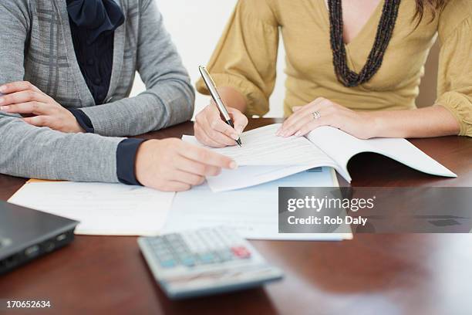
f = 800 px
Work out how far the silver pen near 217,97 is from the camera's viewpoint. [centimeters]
Close to 125.0 centimeters.

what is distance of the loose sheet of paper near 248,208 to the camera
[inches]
40.1 inches, roughly.

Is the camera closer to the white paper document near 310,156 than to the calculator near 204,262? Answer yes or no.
no

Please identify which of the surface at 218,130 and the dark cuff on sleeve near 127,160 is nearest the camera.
The dark cuff on sleeve near 127,160 is nearer the lens.

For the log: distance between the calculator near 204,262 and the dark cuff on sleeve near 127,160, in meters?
Just about 0.268 meters.

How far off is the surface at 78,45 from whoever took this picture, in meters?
The surface at 78,45 sits about 1.387 meters away.

